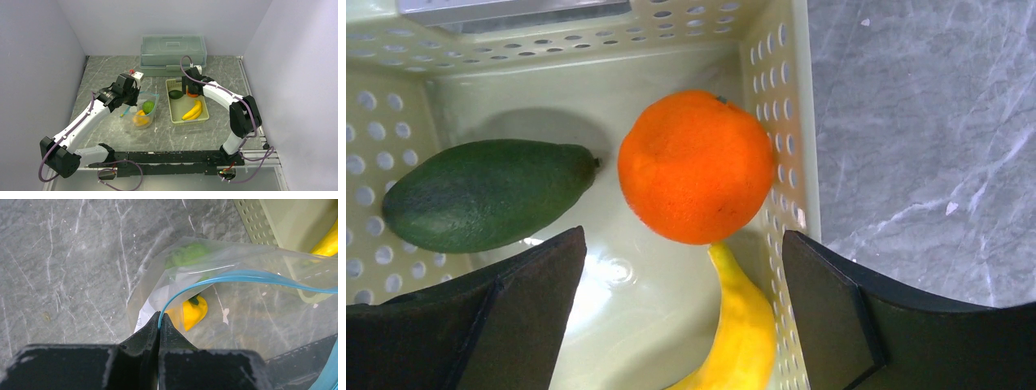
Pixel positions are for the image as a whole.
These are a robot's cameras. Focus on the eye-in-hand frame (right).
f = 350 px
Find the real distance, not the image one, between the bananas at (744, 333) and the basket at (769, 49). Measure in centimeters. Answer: 14.1 centimeters.
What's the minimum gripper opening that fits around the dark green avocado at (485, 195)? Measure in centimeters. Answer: 5.3 centimeters.
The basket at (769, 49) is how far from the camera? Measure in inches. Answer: 6.5 inches.
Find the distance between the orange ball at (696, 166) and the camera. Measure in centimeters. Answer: 14.5 centimeters.
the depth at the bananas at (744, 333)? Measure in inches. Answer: 7.1 inches.
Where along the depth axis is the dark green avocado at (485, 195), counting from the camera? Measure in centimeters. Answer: 16.2 centimeters.
